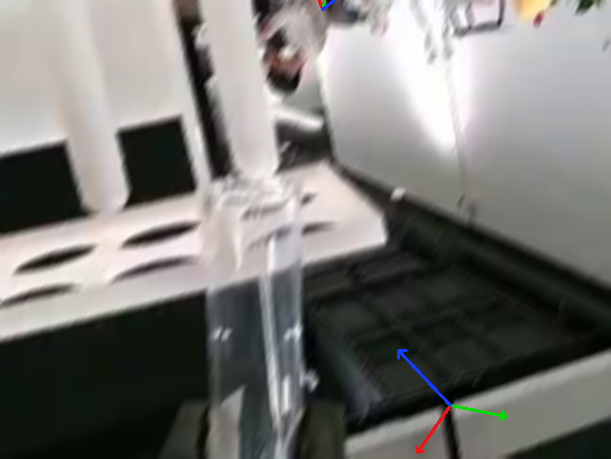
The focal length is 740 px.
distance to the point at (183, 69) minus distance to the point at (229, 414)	3 centimetres
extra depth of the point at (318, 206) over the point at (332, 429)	4 centimetres
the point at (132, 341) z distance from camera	141 centimetres
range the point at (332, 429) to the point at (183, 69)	9 centimetres
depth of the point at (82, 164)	13 centimetres
